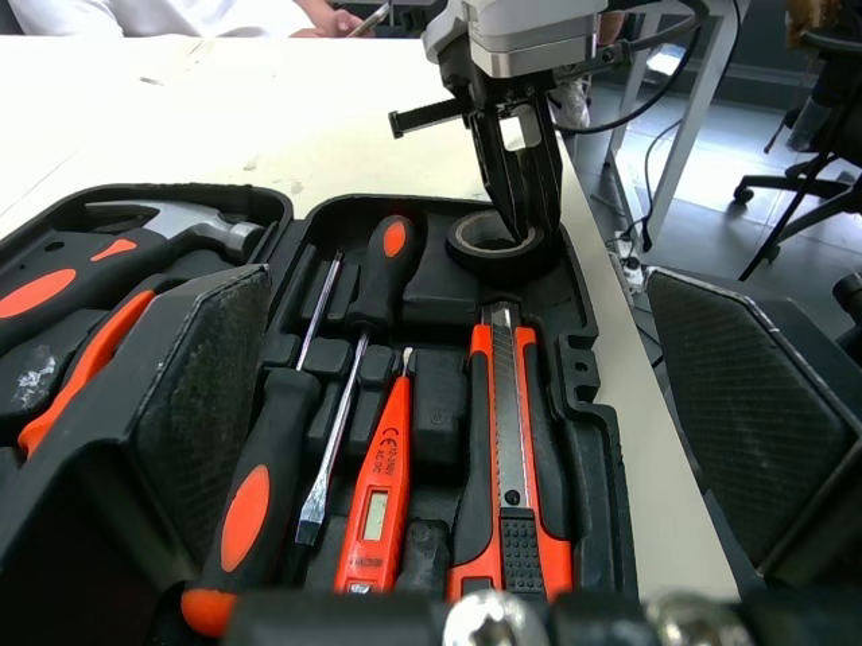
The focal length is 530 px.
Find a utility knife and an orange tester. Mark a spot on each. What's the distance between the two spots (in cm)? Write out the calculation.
Utility knife: at (511, 443), depth: about 19.0 cm
Orange tester: at (381, 471), depth: about 17.9 cm
Offset in the image plane: about 4.6 cm
Depth offset = 19.0 - 17.9 = 1.1 cm
Distance = sqrt(offset in the image plane^2 + depth offset^2) = sqrt(4.6^2 + 1.1^2) = 4.7 cm
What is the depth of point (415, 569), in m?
0.159
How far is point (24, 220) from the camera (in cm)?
35.3
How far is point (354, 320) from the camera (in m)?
0.237
